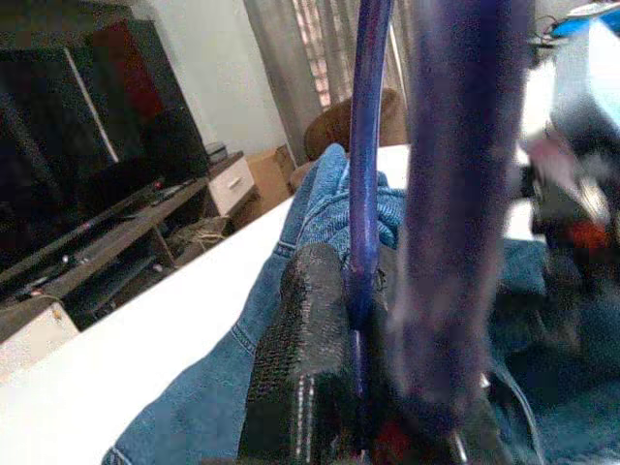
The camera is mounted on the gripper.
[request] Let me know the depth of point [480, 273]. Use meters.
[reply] 0.061 m.
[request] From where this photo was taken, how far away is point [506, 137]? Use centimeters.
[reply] 5.7 cm.
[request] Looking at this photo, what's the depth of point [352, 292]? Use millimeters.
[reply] 78 mm.
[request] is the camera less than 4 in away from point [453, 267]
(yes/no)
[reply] Yes.
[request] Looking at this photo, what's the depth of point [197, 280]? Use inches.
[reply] 25.7 in.
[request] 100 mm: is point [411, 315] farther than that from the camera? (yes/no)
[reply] No.
